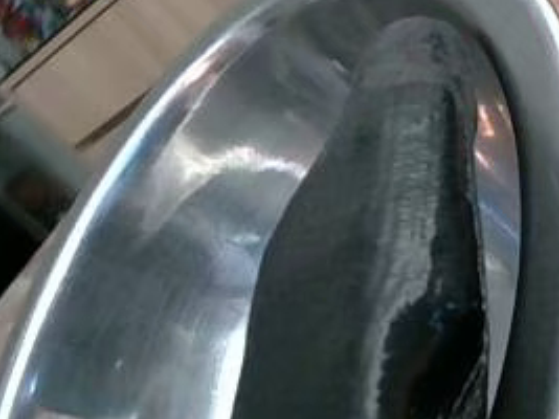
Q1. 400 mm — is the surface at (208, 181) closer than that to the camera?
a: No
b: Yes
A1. b

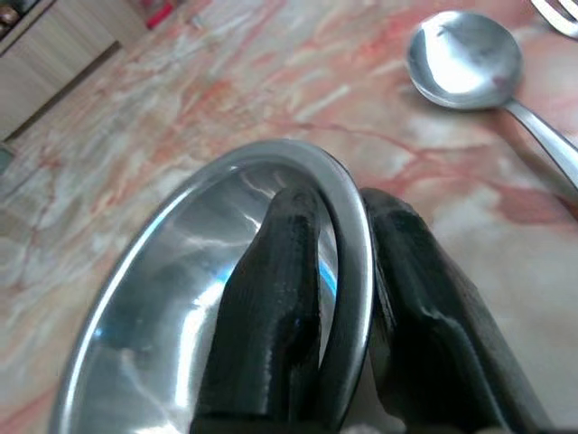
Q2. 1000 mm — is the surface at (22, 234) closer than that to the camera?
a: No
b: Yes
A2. b

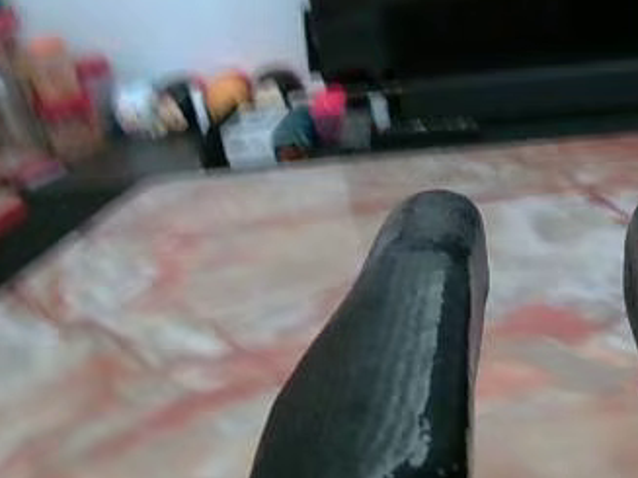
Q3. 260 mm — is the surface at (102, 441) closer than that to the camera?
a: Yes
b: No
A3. b

